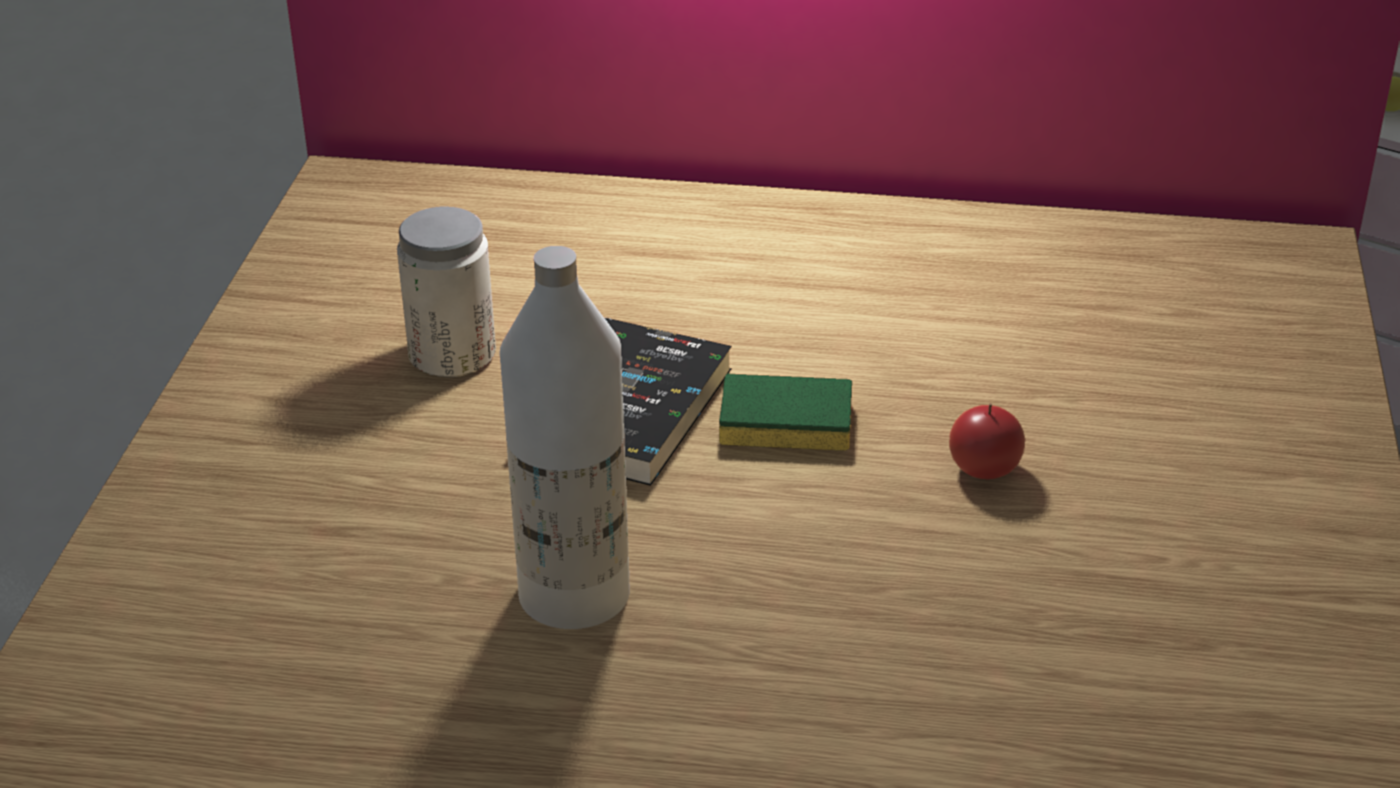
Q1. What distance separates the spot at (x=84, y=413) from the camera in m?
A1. 3.18

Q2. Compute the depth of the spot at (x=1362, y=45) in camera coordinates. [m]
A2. 1.98

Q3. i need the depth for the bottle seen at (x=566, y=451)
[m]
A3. 1.50

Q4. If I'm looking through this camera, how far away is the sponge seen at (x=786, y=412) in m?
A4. 1.78

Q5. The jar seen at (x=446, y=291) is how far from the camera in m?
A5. 1.81

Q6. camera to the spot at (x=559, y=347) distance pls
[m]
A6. 1.46

